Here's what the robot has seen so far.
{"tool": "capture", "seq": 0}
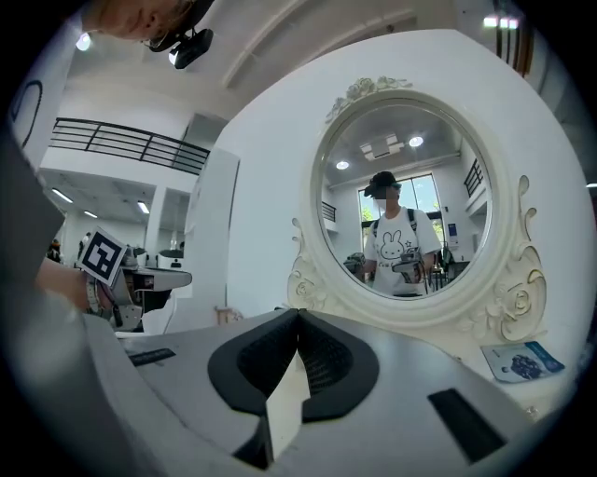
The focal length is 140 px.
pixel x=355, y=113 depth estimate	354 millimeters
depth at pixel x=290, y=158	559 millimeters
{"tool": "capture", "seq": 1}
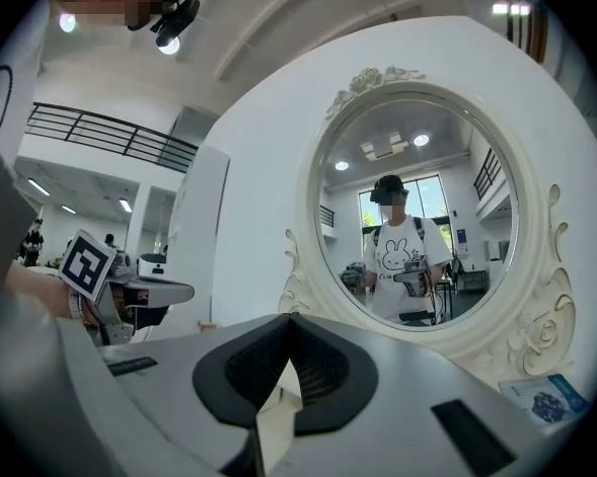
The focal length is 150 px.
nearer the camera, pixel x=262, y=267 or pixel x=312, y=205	Pixel x=312, y=205
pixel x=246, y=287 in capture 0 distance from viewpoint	717 millimeters
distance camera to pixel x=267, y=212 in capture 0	634 millimeters
